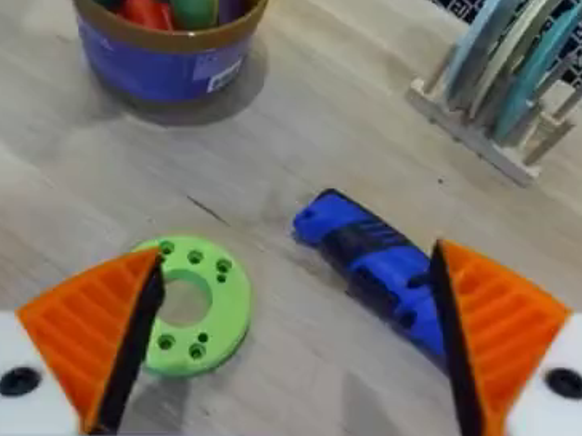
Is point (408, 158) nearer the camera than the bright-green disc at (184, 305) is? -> nope
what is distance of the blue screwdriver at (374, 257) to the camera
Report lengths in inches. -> roughly 15.3 in
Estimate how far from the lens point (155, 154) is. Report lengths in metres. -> roughly 0.423 m
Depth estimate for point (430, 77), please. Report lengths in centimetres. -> roughly 48.4 cm
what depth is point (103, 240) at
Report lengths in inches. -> roughly 15.1 in
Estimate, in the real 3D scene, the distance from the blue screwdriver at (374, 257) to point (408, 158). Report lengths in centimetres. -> roughly 12.3 cm
